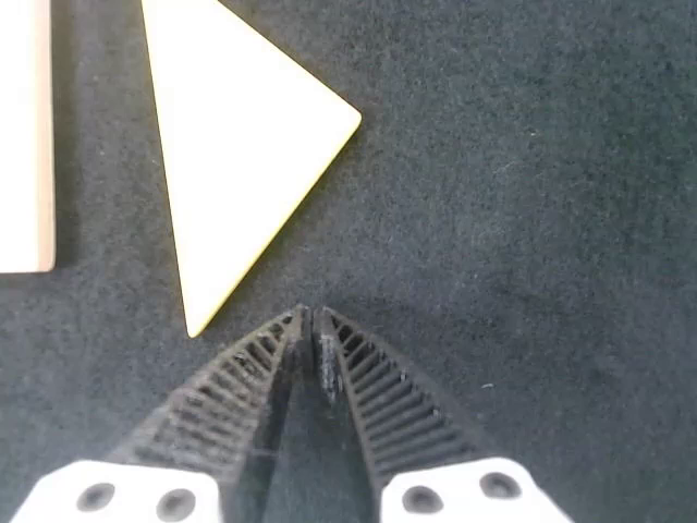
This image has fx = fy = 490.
Q: Is the yellow triangle at (229, 142) more distant from the camera than 60 millimetres? True or false?
A: True.
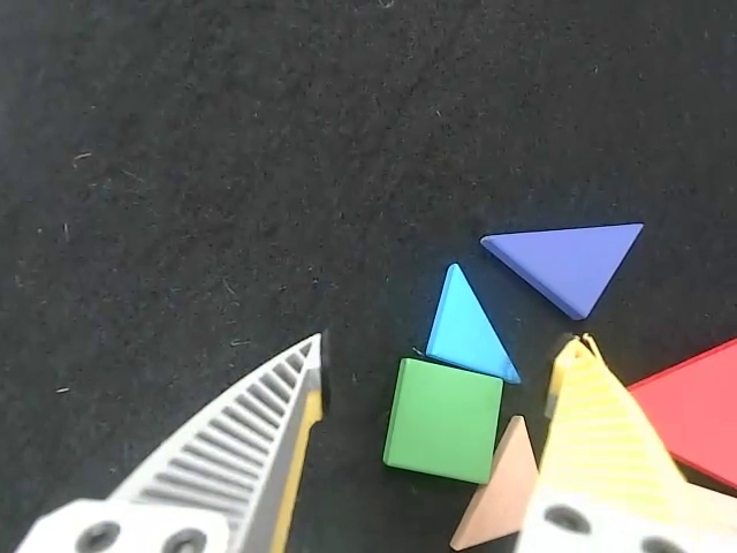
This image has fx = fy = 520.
Q: Is the green square at (443, 418) more distant from the camera than 400 millimetres? True or false?
A: False.
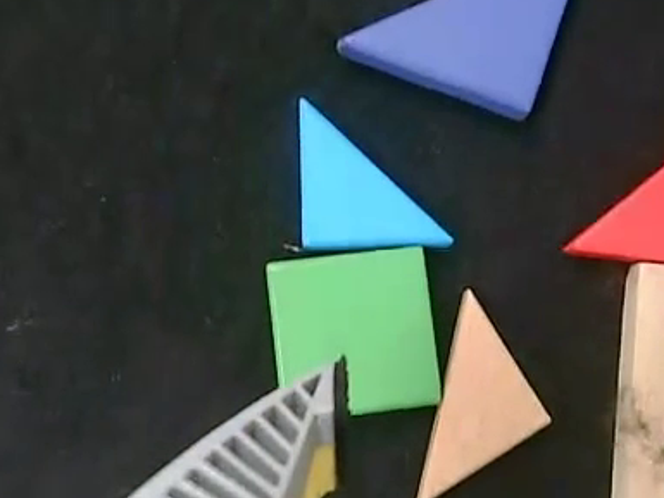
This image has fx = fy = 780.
Q: Is point (214, 102) more distant from the camera than 83 millimetres? True or false?
A: True.
